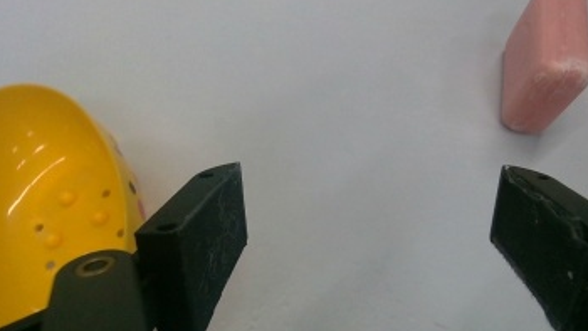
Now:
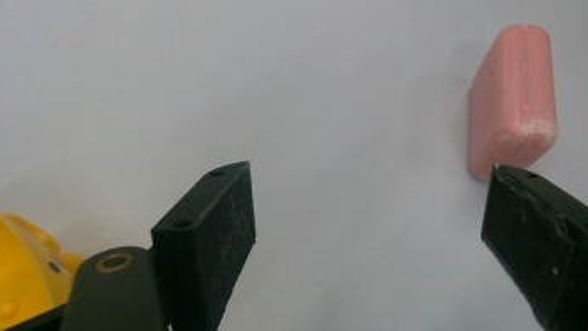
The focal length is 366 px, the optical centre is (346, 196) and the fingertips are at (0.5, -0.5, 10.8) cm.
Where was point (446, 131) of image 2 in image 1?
[478, 86]
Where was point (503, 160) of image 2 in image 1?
[537, 102]
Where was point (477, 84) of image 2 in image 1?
[512, 42]
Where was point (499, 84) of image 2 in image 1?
[536, 30]
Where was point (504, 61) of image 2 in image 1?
[542, 10]
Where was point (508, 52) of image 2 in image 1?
[546, 3]
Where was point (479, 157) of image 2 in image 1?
[513, 101]
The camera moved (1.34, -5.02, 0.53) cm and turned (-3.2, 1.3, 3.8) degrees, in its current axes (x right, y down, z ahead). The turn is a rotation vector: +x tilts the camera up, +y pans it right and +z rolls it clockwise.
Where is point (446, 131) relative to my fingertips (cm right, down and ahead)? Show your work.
In image 1: (478, 86)
Lens distortion: small
Corrected for the turn = (478, 86) rotated by (3.2, -1.3, -3.8) degrees = (463, 56)
Shift in y = 56 - 131 = -75 px
Pixels from centre = 56 - 196 = -140 px
Depth = (focal length · move down - pixels from centre · move ahead) / shift = (366 · (-5.02) - (-140) · 0.53) / (-75) = (-1837.32 - (-74.2)) / (-75) = -1763.12 / (-75) = 23.5 cm
Right of the camera = (x - centre x) · depth / focal length = (446 - 346) · 23.5 / 366 = 6.4 cm
Down from the camera = (y - centre y) · depth / focal length = (131 - 196) · 23.5 / 366 = -4.2 cm
Offset = (right, down, depth) - fingertips = (6.4, -4.2, 23.5) - (0.5, -0.5, 10.8) = (5.9, -3.7, 12.7) cm
If I closed now, would that point be between the fingertips? no
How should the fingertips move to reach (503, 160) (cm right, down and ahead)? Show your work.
In image 1: (537, 102)
Lens distortion: small
Corrected for the turn = (537, 102) rotated by (3.2, -1.3, -3.8) degrees = (522, 69)
Shift in y = 69 - 160 = -91 px
Pixels from centre = 69 - 196 = -127 px
Depth = (focal length · move down - pixels from centre · move ahead) / shift = (366 · (-5.02) - (-127) · 0.53) / (-91) = (-1837.32 - (-67.31)) / (-91) = -1770.01 / (-91) = 19.5 cm
Right of the camera = (x - centre x) · depth / focal length = (503 - 346) · 19.5 / 366 = 8.4 cm
Down from the camera = (y - centre y) · depth / focal length = (160 - 196) · 19.5 / 366 = -1.9 cm
Offset = (right, down, depth) - fingertips = (8.4, -1.9, 19.5) - (0.5, -0.5, 10.8) = (7.9, -1.4, 8.7) cm
If I closed now, would that point be between the fingertips? no
